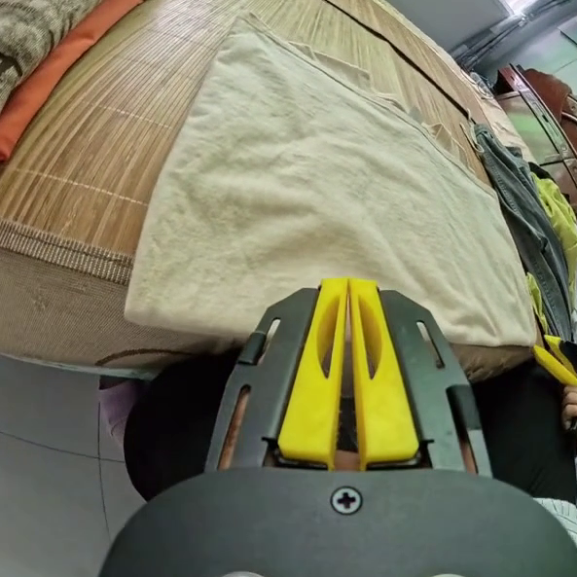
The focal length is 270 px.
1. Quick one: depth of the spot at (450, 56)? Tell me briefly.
The spot at (450, 56) appears at a camera distance of 45.9in.
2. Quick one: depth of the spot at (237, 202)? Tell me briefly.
The spot at (237, 202) appears at a camera distance of 7.5in.
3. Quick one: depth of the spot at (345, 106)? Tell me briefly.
The spot at (345, 106) appears at a camera distance of 12.4in.
